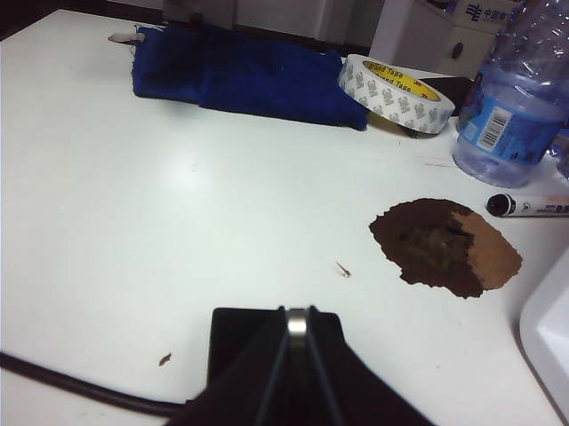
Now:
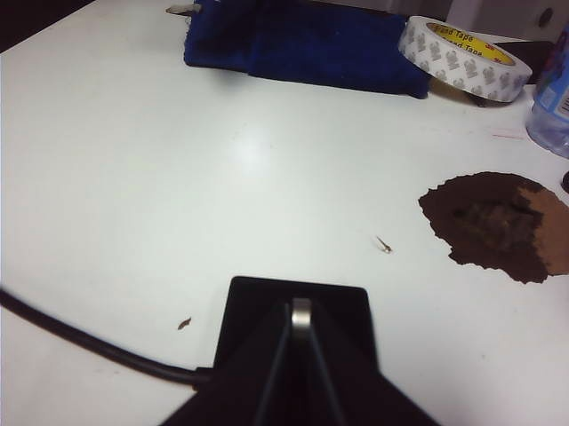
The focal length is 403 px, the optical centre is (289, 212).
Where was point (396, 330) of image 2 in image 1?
hidden
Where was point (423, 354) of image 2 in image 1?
hidden
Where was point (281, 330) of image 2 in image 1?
on the gripper
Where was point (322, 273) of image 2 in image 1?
hidden
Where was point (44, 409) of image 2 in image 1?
out of view
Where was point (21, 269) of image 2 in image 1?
out of view
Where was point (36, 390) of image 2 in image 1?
out of view
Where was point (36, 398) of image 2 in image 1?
out of view
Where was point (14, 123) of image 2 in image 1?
out of view
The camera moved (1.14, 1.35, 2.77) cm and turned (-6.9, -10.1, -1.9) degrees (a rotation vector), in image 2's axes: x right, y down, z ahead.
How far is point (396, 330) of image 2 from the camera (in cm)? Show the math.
Same point in image 1: hidden, so can't triangulate
Depth by eye ≈ 13.4 cm
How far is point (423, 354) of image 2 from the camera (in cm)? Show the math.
Same point in image 1: hidden, so can't triangulate
Depth by eye ≈ 12.8 cm
